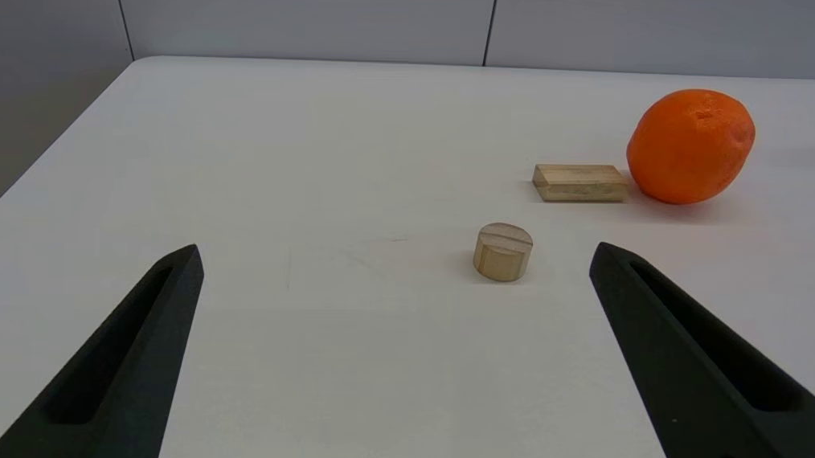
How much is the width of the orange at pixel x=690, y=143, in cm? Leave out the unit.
7.1
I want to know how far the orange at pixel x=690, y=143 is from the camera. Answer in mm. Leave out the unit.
335
